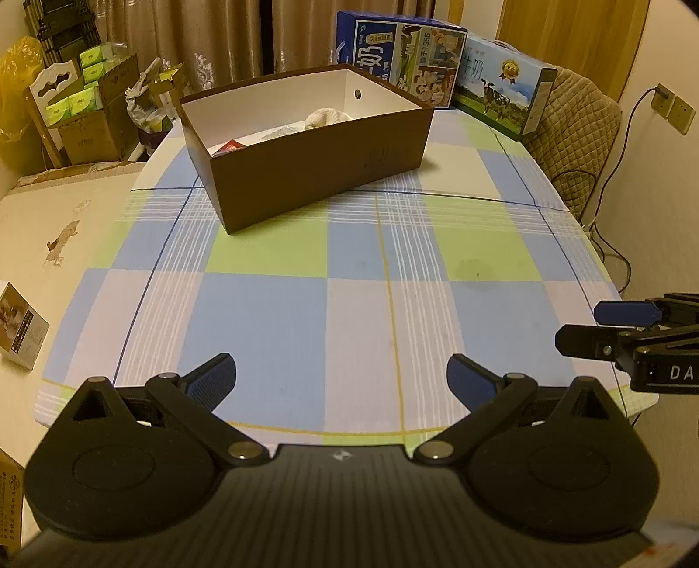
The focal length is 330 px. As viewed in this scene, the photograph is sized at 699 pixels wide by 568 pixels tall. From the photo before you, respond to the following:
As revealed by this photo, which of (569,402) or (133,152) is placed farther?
(133,152)

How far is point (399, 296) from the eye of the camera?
360mm

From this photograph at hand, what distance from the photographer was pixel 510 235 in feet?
1.456

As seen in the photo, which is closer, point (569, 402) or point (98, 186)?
point (569, 402)

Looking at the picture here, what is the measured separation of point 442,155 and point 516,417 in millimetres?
580

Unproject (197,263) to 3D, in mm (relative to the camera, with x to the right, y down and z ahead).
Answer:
(-177, -17, 373)

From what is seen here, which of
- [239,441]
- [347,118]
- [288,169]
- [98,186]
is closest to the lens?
[239,441]

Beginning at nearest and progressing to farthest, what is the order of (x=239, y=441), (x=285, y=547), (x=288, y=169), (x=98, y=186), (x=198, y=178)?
1. (x=285, y=547)
2. (x=239, y=441)
3. (x=288, y=169)
4. (x=198, y=178)
5. (x=98, y=186)

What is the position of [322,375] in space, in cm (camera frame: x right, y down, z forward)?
(-1.8, 9.2, 29.6)

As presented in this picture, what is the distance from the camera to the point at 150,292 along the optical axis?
0.338 metres

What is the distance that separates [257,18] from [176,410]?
1753 millimetres

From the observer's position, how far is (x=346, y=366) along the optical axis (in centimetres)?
30.4

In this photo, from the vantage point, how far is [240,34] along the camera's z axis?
124.7cm

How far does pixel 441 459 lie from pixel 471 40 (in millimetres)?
844

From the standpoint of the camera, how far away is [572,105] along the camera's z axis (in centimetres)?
67.4

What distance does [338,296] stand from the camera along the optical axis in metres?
0.357

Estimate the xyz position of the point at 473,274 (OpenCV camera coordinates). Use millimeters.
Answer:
(166, -3, 389)

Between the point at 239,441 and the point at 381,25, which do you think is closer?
the point at 239,441

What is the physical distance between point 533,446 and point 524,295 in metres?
0.374

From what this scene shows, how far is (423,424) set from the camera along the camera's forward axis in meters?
0.269

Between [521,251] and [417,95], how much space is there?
45.9cm

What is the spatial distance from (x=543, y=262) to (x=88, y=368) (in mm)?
605

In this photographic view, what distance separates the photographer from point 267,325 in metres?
0.327
